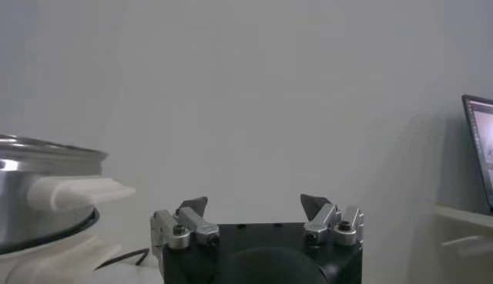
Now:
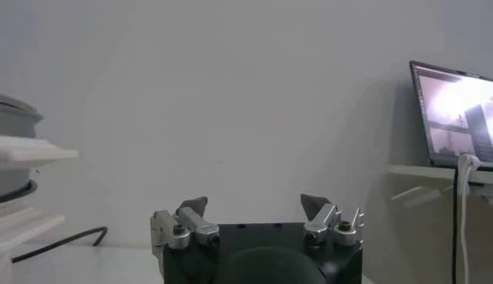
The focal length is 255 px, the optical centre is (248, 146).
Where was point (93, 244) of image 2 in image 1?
[136, 263]
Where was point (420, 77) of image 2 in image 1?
[476, 113]
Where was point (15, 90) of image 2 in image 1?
[84, 119]
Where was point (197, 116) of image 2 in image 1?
[238, 148]
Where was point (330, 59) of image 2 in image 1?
[373, 94]
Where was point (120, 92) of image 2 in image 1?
[170, 123]
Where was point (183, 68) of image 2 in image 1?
[228, 101]
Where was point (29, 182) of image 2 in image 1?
[93, 211]
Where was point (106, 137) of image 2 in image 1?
[155, 164]
